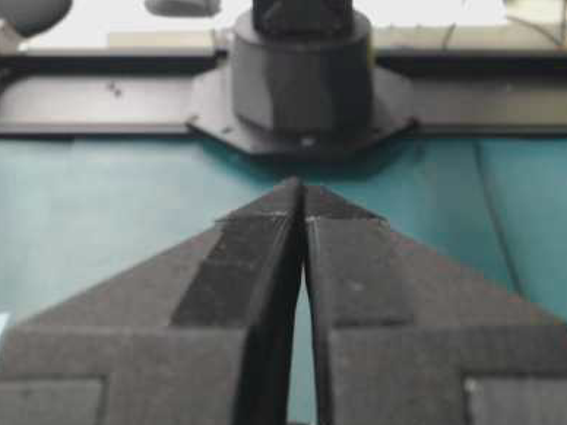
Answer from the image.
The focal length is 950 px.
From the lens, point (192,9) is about 106.0 centimeters away.
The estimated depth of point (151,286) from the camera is 10.3 centimeters.
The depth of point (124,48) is 89.2 centimeters.
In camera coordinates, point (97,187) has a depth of 70.1 centimeters.
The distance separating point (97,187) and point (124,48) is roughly 23.4 centimeters.
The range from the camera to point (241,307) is 10.0 centimeters.
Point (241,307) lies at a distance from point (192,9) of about 99.4 centimeters.
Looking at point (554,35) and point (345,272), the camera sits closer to point (345,272).
